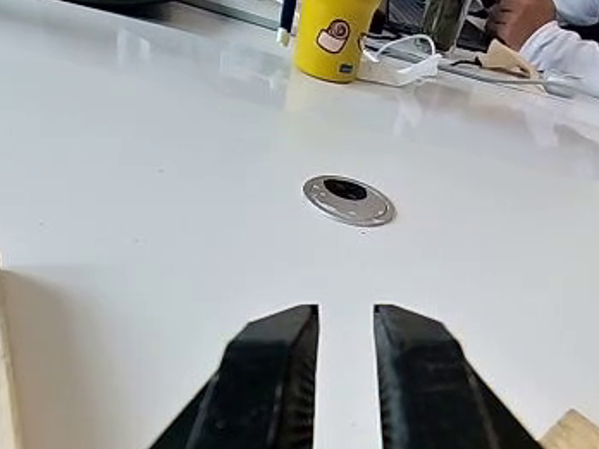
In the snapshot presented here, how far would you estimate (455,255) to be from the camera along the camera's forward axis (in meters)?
0.296

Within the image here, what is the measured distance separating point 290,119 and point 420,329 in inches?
14.33

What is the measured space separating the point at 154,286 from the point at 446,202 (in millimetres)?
218

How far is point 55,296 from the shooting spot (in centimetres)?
20.5

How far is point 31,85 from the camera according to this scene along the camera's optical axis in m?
0.371

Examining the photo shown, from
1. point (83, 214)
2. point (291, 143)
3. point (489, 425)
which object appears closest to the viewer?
point (489, 425)

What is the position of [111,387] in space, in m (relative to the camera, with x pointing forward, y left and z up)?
(0.172, 0.062, -0.054)

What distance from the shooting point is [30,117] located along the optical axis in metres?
0.330

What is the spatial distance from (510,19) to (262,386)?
0.980 meters

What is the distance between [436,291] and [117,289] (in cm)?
15.0

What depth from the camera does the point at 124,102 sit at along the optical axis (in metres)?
0.381

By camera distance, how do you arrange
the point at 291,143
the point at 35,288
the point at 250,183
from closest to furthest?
the point at 35,288, the point at 250,183, the point at 291,143

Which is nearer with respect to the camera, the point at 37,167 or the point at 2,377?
the point at 2,377

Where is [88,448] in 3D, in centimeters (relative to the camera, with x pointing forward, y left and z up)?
(15.2, 6.2, -6.6)

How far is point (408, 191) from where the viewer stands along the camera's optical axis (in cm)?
36.0

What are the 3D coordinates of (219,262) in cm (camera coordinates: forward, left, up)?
(24.5, 3.7, -1.8)

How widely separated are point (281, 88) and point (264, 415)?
1.473 ft

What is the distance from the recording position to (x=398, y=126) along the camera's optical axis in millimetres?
472

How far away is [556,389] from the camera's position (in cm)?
21.1

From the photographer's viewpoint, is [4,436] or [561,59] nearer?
[4,436]

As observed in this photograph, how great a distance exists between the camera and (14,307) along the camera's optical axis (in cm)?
19.6

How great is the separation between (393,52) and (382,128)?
319mm

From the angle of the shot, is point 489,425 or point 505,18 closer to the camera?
point 489,425
